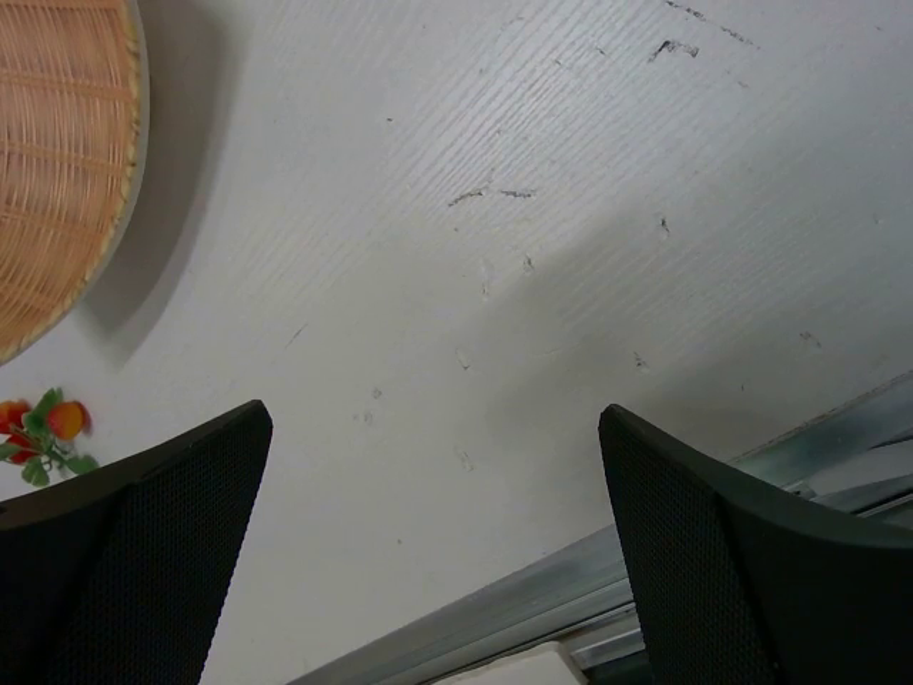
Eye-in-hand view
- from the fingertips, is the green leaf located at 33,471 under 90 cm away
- Yes
